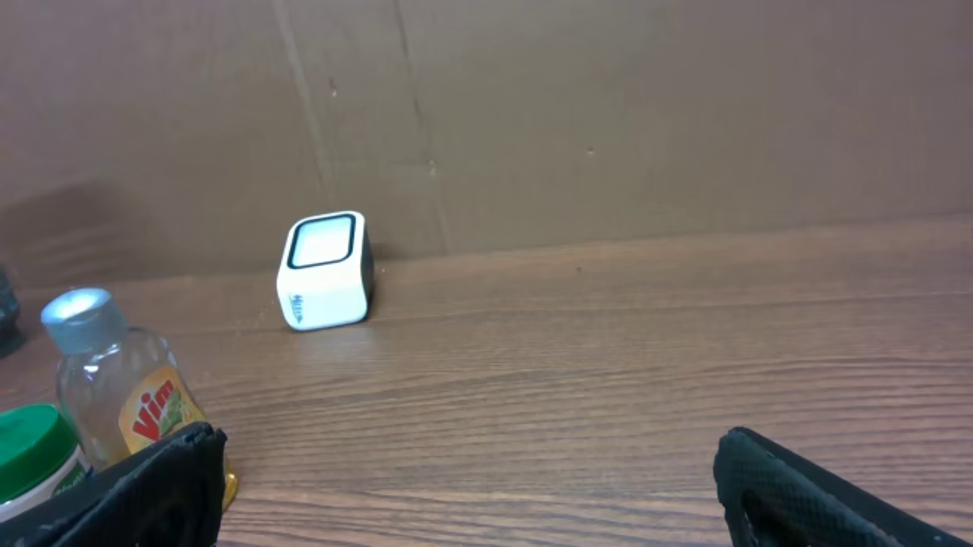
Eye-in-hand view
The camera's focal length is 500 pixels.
<question>If a tag for the gripper must sit beside it facing the jar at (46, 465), should it go on the gripper's right or left side?</question>
<answer>left</answer>
<question>Hand placement for shoving the bottle at (123, 394) toward the gripper: left or right side of it, from the camera's view?</question>
<answer>left</answer>
<question>Which sideways direction, left or right, would not bring the gripper nearer to the jar as the camera sees it?</question>
<answer>right</answer>
